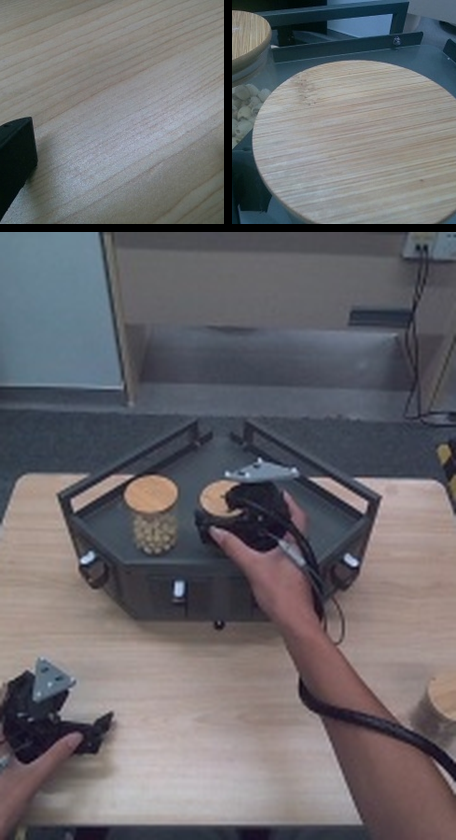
What depth does the camera see the bamboo-lidded jar located at x=366, y=144 at? Use centimeters. No need to be exact. 5
From the camera's point of view, is pixel x=236, y=52 or pixel x=393, y=29 farther away? pixel x=393, y=29
Range to pixel x=428, y=56? Use centimeters. No need to be exact. 24
Report the depth difference of pixel x=444, y=11 with respect to pixel x=394, y=24. Use centimeters. No need to be exact. 102
How far does pixel x=341, y=65 lie from the point of view of this shot? Use centimeters. No need to be exact. 7
How distant is the bamboo-lidded jar located at x=366, y=144 from pixel x=394, y=24? Use centimeters. No need to be exact. 23
